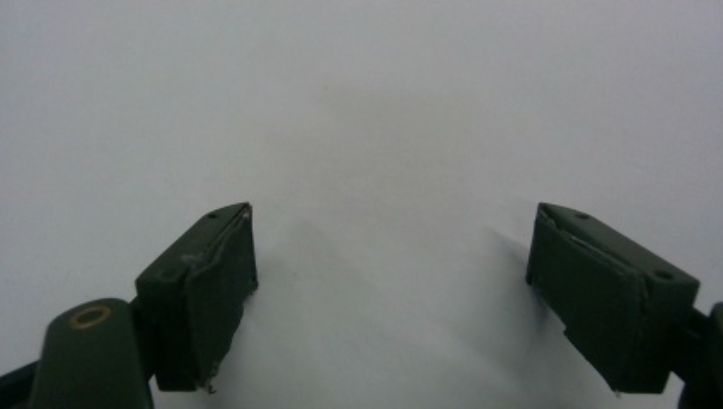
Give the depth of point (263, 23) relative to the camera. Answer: 6.2 inches
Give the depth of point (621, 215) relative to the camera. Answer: 4.6 inches
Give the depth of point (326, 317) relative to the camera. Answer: 3.9 inches
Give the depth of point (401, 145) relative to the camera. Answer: 5.0 inches
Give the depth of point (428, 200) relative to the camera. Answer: 4.6 inches
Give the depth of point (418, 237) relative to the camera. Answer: 4.4 inches
